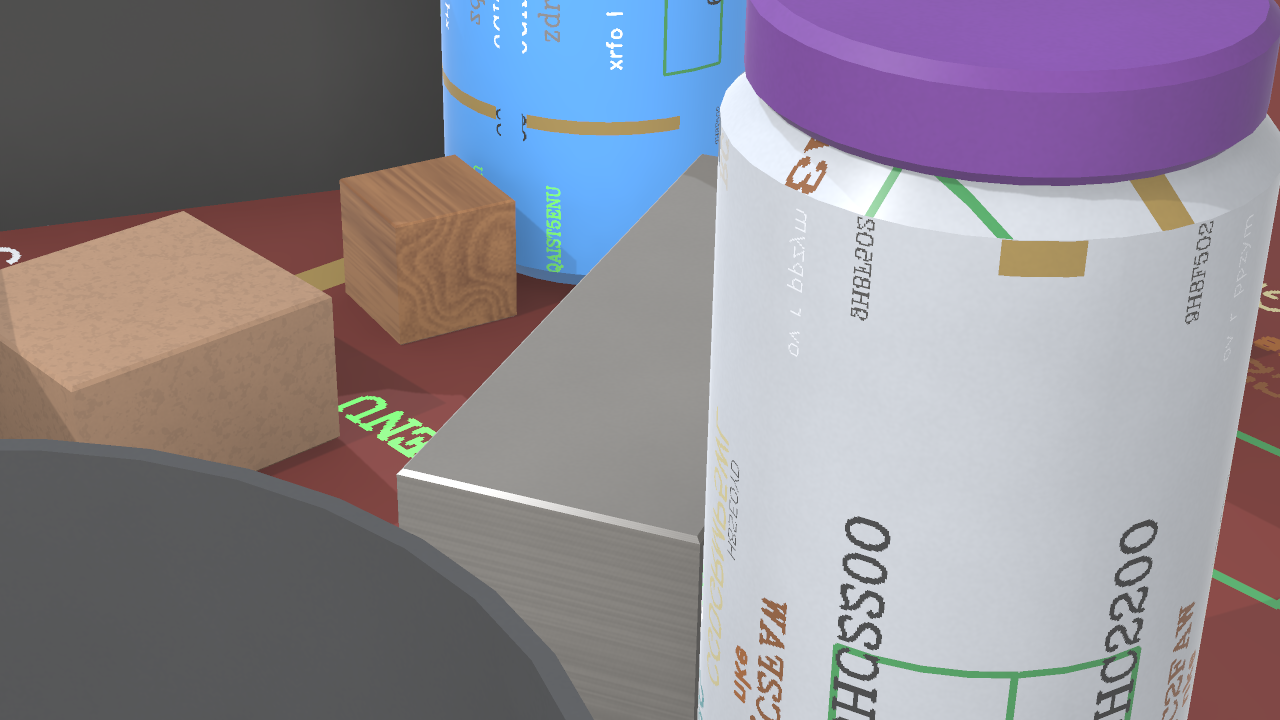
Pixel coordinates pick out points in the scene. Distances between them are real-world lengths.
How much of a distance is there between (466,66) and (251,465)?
0.404ft

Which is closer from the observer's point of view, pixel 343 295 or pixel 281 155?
pixel 343 295

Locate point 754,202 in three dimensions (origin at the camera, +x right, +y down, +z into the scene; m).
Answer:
(0.015, -0.021, 0.284)

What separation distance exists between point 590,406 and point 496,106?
0.162m

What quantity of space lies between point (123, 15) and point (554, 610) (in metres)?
0.259

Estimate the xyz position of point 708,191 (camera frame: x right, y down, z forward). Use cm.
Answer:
(1.5, -3.6, 46.6)

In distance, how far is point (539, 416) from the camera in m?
0.380

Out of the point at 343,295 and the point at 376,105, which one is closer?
the point at 343,295

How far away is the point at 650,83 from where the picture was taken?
517 millimetres

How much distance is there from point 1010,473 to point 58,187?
358mm

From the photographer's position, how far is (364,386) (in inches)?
19.69

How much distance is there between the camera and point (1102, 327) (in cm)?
27.0

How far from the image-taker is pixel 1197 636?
0.317m

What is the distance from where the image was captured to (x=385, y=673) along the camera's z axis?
28.3 centimetres

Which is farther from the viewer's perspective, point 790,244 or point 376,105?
point 376,105

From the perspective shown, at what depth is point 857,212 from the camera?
0.883 feet

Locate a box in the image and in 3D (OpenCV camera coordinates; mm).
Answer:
(167, 348), at (-96, -2, 439)

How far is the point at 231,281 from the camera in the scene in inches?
18.35
